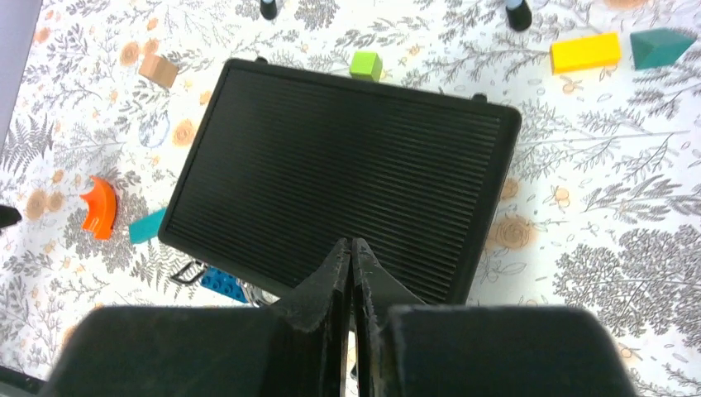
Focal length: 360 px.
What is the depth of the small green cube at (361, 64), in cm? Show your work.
Actual size: about 3.4 cm
Opposite edges: (350, 63), (382, 67)
Size in pixels = sqrt((382 - 350)^2 + (67 - 63)^2) = 32 px
Depth = focal length * actual size / size in pixels = 360 * 3.4 / 32 = 38.2 cm
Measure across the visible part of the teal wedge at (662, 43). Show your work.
Actual size: about 3.2 cm
Opposite edges: (660, 28), (666, 65)
Size in pixels = sqrt((666 - 660)^2 + (65 - 28)^2) = 37 px
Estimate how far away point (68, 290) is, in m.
0.476
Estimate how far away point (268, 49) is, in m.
0.438
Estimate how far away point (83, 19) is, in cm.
57.5
